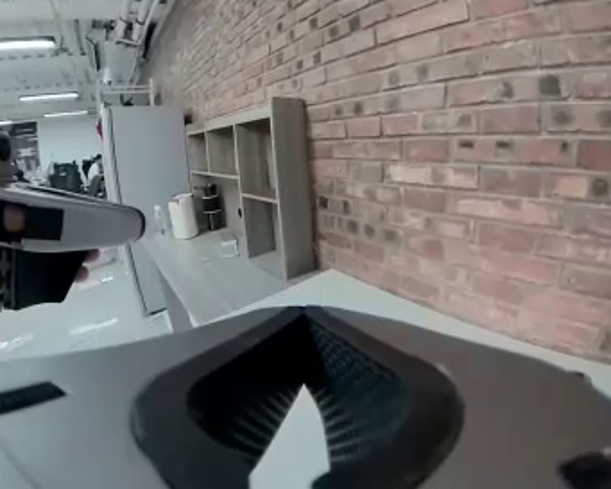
how far away is point (111, 135) from the camera in this shot
A rough figure will do. 135 centimeters
How far from the camera would you say point (242, 289) is? A rough figure will do. 87 centimeters
How far is point (240, 36) from point (61, 174)? A rough figure will do. 416 centimeters
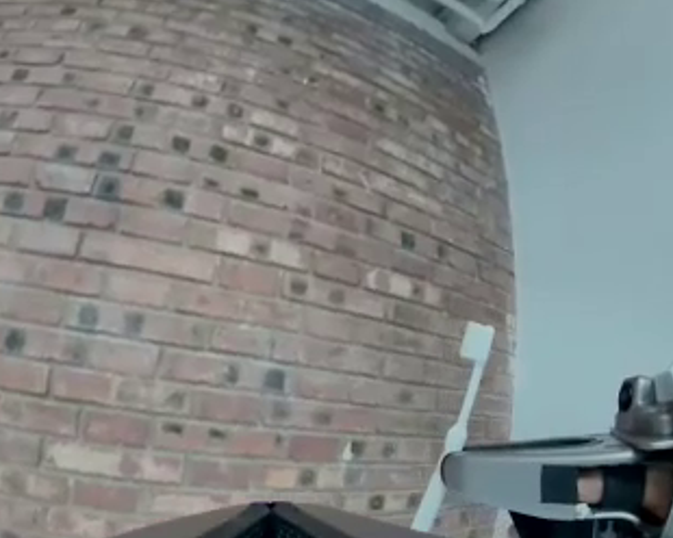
how far away is point (74, 170) from the camera in this shot
A rough figure will do. 48 centimeters
How far from the camera would you say point (430, 131) is? A rough figure will do. 96 centimeters
How far is point (556, 391) from point (318, 142)? A rough figure will do. 84 centimeters
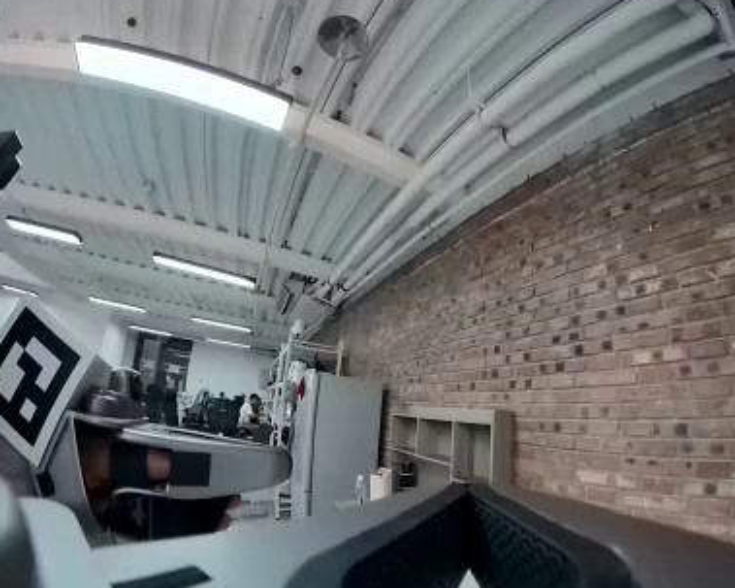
how far away is point (551, 453) from the camera in this shot
A rough figure will do. 83 centimeters
How far from the camera would you say point (299, 297) is? A rough figure will do. 396 centimeters
How far is point (299, 297) from point (551, 453)? A rough figure will do. 353 centimeters
